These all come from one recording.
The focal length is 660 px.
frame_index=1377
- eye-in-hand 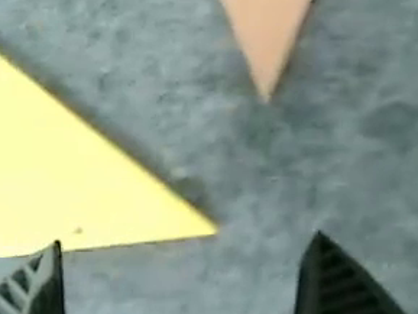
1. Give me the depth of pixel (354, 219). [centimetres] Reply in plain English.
Pixel (354, 219) has a depth from the camera of 18.8 centimeters.
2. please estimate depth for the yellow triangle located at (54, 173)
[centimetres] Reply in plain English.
The distance from the camera to the yellow triangle located at (54, 173) is 18.7 centimeters.
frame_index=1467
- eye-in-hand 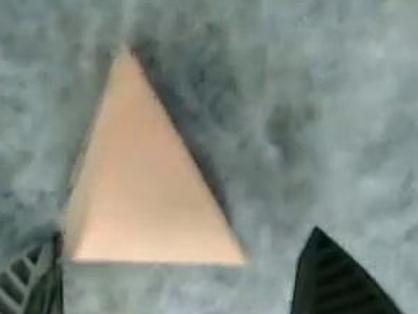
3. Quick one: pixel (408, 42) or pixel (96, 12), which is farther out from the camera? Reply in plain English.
Between pixel (96, 12) and pixel (408, 42), the object deeper in the scene is pixel (408, 42).
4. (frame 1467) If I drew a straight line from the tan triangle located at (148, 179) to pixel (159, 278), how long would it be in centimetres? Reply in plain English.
The distance separating the tan triangle located at (148, 179) and pixel (159, 278) is roughly 3.3 centimeters.
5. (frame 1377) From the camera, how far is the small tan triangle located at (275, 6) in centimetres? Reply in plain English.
The photo places the small tan triangle located at (275, 6) at a depth of 18.1 centimeters.
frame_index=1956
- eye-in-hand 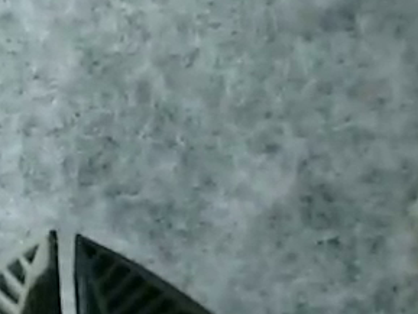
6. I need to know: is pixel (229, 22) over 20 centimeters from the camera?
no
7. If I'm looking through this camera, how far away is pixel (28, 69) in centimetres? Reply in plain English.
The distance between the lens and pixel (28, 69) is 14.4 centimeters.
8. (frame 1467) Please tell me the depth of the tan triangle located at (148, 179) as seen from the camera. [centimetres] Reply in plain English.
The scene depth at the tan triangle located at (148, 179) is 12.5 centimeters.
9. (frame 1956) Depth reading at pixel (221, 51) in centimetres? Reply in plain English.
From the lens, pixel (221, 51) is about 14.3 centimeters away.
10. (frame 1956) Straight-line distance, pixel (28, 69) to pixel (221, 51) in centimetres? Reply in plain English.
The estimated distance from pixel (221, 51) to pixel (28, 69) is 4.3 centimeters.
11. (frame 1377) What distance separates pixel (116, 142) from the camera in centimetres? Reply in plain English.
The distance from the camera to pixel (116, 142) is 18.8 centimeters.
